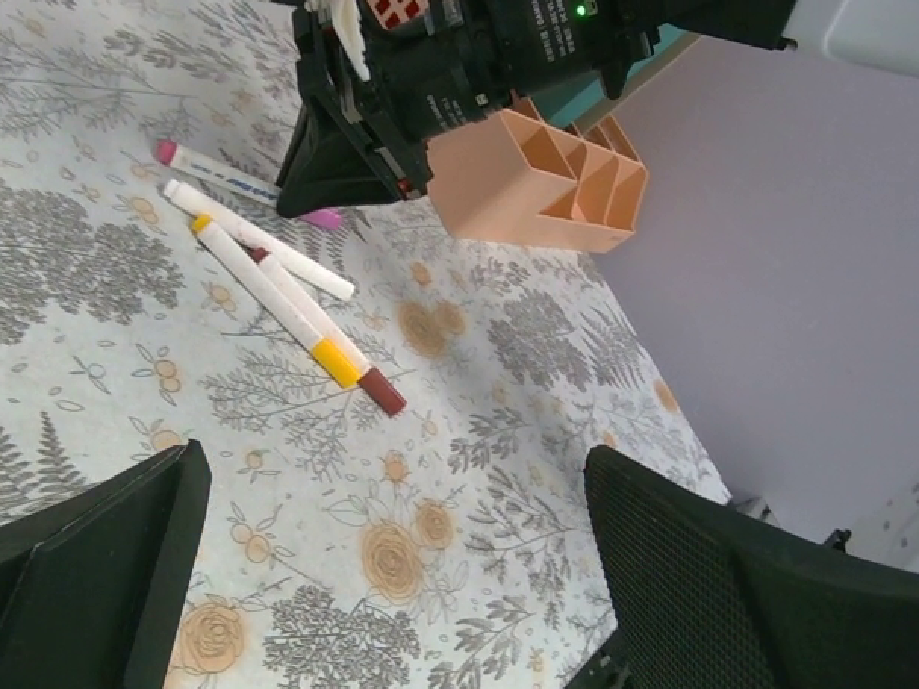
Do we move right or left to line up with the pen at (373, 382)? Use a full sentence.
Relative to my fingers, the pen at (373, 382) is on my left.
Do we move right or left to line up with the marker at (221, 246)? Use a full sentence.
Relative to my fingers, the marker at (221, 246) is on my left.
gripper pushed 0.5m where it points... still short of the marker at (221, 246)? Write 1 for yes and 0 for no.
0
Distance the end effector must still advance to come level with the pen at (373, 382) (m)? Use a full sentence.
The pen at (373, 382) lies ahead of the gripper tips, along the gripper axis, by 0.157m.
